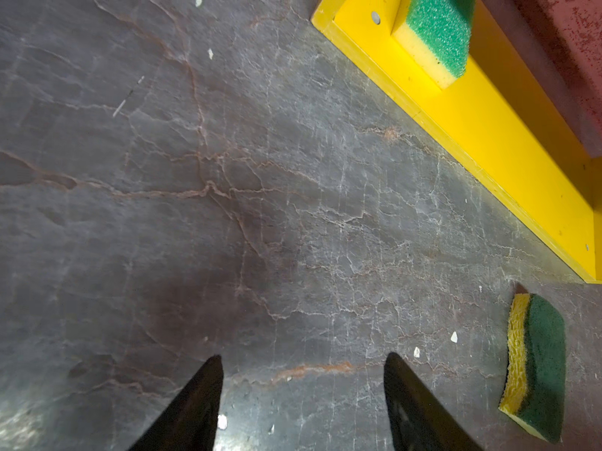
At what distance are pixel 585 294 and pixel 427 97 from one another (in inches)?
15.36

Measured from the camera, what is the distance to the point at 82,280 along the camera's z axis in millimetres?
108

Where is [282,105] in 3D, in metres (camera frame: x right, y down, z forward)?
(-0.012, -0.072, 0.164)

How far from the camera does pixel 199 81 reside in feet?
0.460

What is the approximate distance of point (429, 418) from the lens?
65 mm

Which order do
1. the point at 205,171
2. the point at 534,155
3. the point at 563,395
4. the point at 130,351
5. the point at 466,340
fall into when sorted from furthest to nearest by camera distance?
the point at 534,155
the point at 563,395
the point at 466,340
the point at 205,171
the point at 130,351

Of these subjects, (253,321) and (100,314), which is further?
(253,321)

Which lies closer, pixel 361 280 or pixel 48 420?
pixel 48 420

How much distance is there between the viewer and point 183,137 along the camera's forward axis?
13.3 cm

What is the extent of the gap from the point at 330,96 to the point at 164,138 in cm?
11.5

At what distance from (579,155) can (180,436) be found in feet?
1.938

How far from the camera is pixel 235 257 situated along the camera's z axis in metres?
0.138

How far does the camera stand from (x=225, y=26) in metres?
0.152

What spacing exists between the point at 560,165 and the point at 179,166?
18.73 inches

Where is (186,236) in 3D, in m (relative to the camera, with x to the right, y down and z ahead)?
(-0.057, 0.005, 0.128)

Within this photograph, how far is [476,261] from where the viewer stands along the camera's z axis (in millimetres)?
246

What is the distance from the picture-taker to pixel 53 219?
10.5 cm

